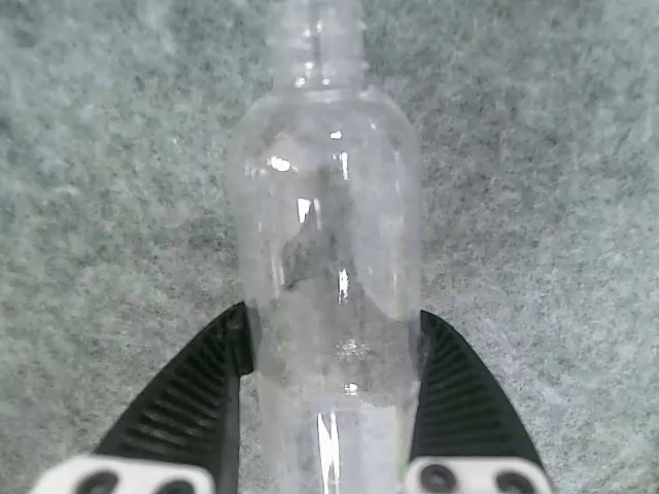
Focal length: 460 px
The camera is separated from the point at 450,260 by 13.9 centimetres.
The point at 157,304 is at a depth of 13.4 centimetres.
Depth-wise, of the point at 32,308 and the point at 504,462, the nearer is the point at 504,462.
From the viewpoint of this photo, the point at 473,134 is 12.8 centimetres away.
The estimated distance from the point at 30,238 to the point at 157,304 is 3.7 centimetres.
